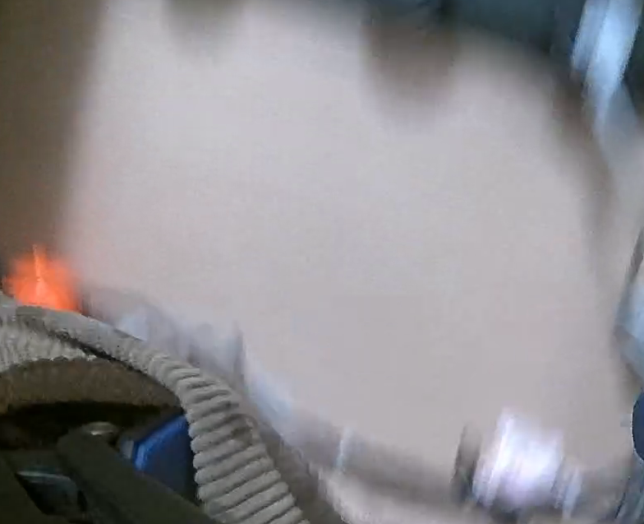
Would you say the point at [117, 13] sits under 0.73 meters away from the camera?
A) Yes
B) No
A
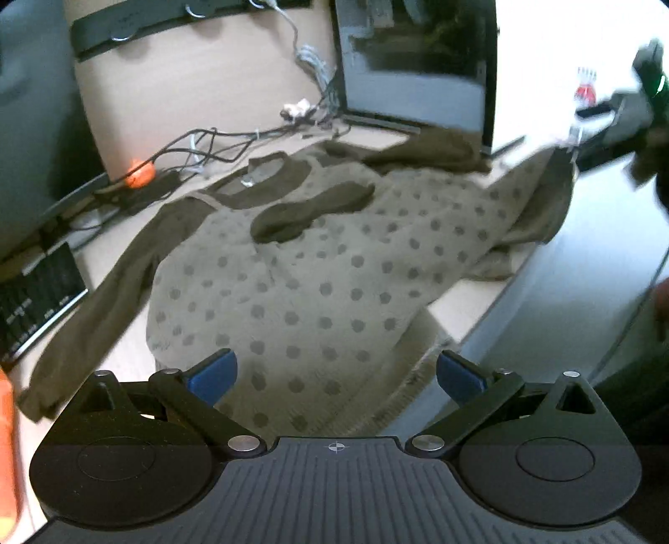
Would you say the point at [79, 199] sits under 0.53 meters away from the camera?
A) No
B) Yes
B
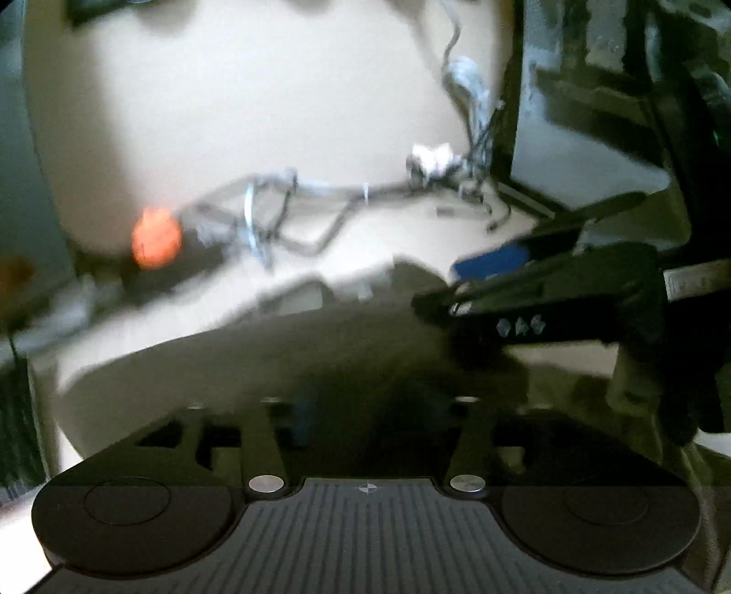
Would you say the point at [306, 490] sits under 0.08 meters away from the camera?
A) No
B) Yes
B
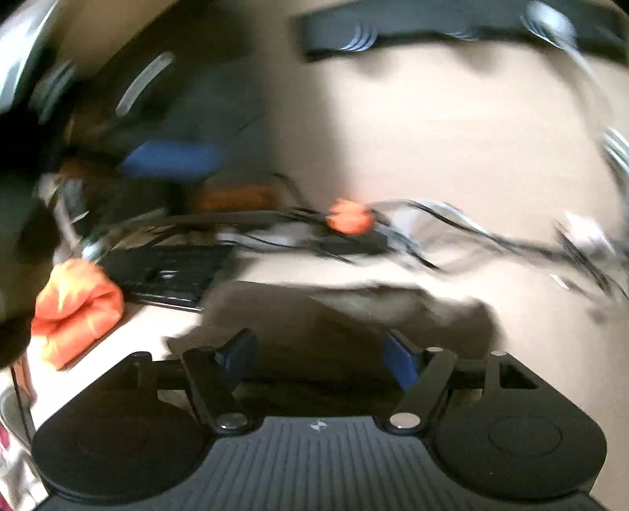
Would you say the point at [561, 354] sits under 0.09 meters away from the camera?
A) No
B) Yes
A
